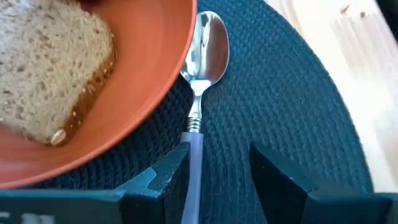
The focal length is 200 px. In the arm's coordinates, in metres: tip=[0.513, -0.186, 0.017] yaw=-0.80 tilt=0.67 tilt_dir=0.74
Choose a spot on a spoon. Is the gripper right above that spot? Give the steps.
Spoon: pixel (200, 81)
Going straight down, the gripper lands at: (217, 151)
Error right in the picture ≈ -0.011 m
Error up in the picture ≈ 0.042 m
Picture right, in the arm's axes = (cos(yaw), sin(yaw)) = (cos(-0.80), sin(-0.80)) = (0.697, -0.717)
Picture up, in the arm's axes = (-sin(yaw), cos(yaw)) = (0.717, 0.697)
Move = error right × picture right + error up × picture up = -0.011 × (0.697, -0.717) + 0.042 × (0.717, 0.697) = (0.022, 0.037) m
Target = tip + move = (0.513, -0.186) + (0.022, 0.037) = (0.535, -0.149) m
Length of the move = √(0.022² + 0.037²) = 0.043 m
Lined up (within 0.02 m)? 0.043 ≥ 0.02, so no
